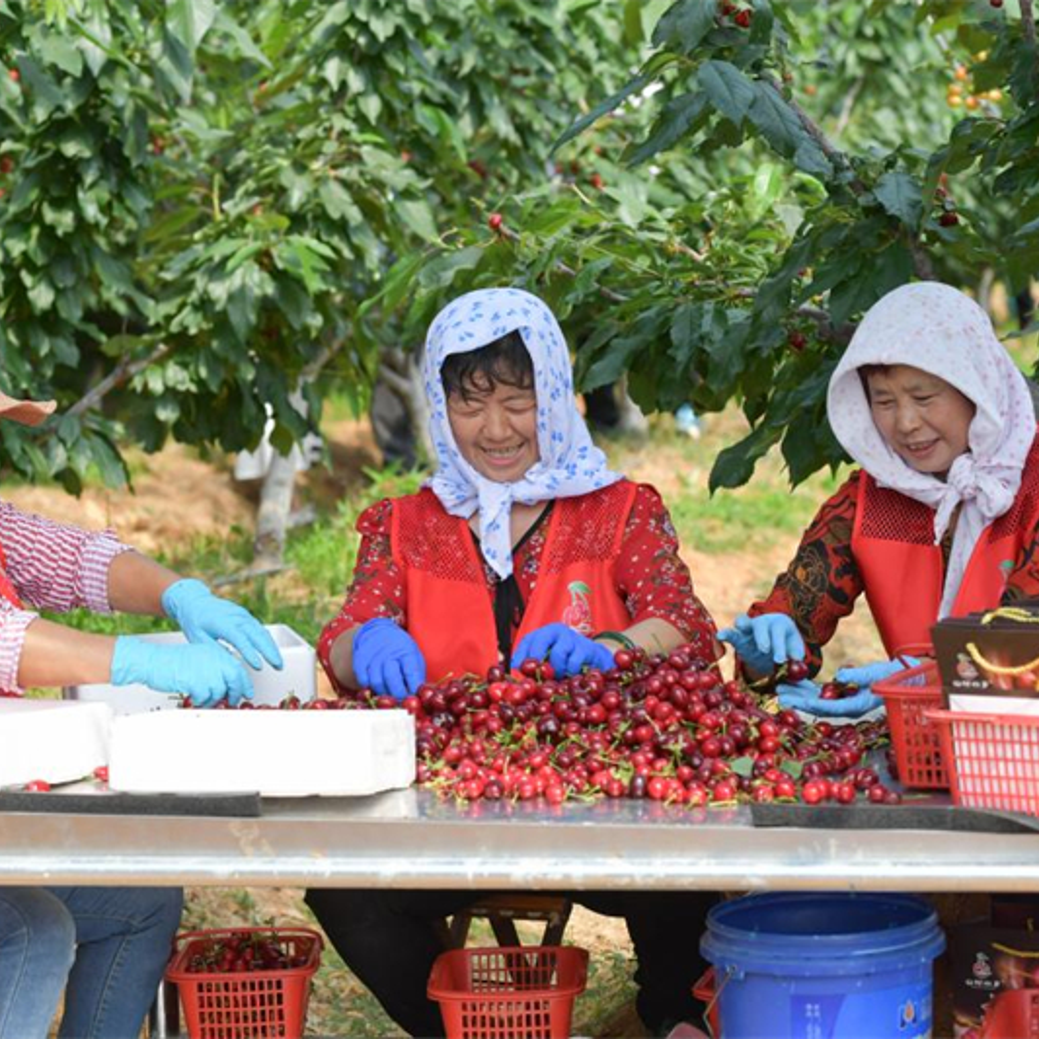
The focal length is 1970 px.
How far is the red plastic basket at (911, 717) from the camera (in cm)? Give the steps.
Edge pixels: (903, 670), (934, 791)
Actual size ≈ 15.7 cm
Size in the image = sqrt((934 - 903)^2 + (791 - 670)^2) = 125 px
Distance = focal length * actual size / size in the image = 1970 * 15.7 / 125 = 247.4 cm
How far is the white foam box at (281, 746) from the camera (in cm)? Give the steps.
Edge pixels: (108, 754), (416, 752)
Actual size ≈ 38.6 cm
Size in the image = sqrt((416 - 108)^2 + (754 - 752)^2) = 308 px
Distance = focal length * actual size / size in the image = 1970 * 38.6 / 308 = 246.9 cm
